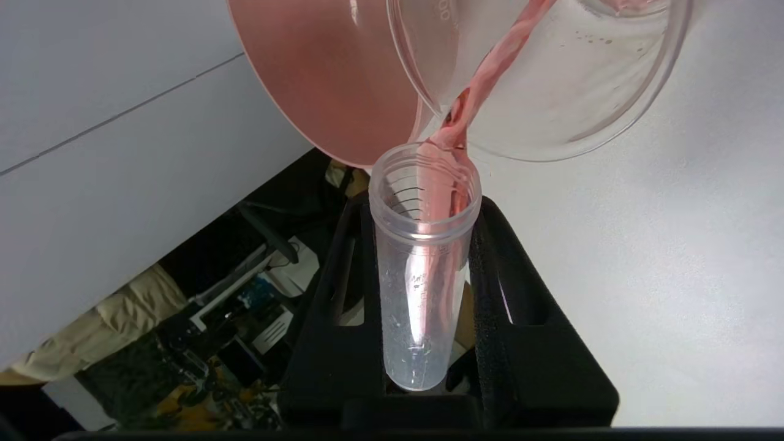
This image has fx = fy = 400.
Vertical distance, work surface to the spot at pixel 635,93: 0.000 m
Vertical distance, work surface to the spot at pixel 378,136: 0.060 m
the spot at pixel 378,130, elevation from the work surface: 0.055 m
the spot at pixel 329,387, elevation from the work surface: 0.197 m
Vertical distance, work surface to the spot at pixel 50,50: 0.170 m
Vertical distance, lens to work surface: 0.205 m
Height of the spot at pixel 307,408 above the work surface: 0.202 m
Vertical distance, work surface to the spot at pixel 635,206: 0.000 m
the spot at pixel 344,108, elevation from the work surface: 0.053 m
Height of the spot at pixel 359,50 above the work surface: 0.023 m
